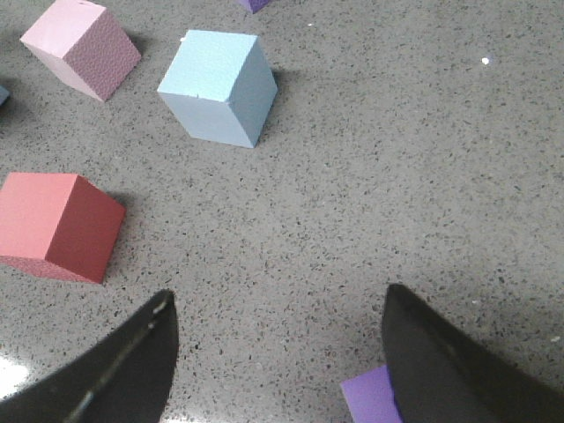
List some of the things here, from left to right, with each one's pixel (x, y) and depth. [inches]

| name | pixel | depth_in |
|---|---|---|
| pink cube | [61, 226] | 11.3 |
| pink cube | [80, 41] | 14.3 |
| light blue cube | [221, 87] | 11.7 |
| purple cube | [369, 396] | 7.8 |

